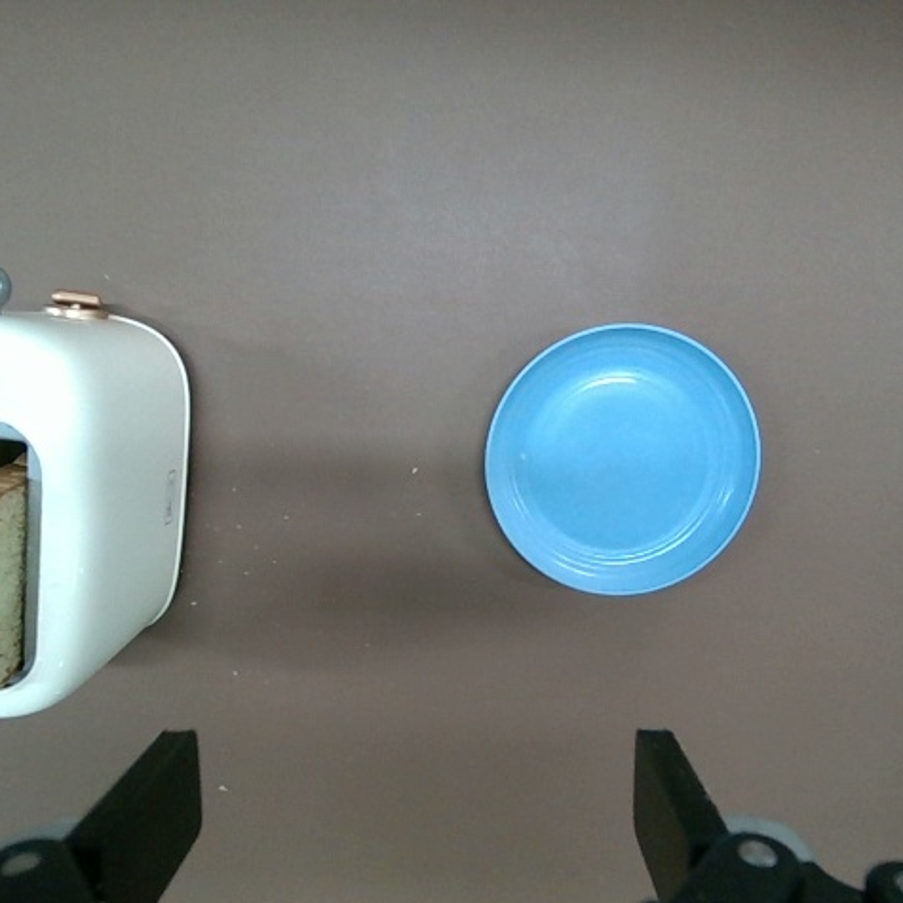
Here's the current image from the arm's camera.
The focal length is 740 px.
With columns numbered from the left edge, is the column shift that would bring the toaster located at (69, 384) to the centre positive or negative? Answer: positive
Say the blue plate located at (622, 447) is blown leftward. Does it drift toward the edge or the middle of the image? Answer: the middle
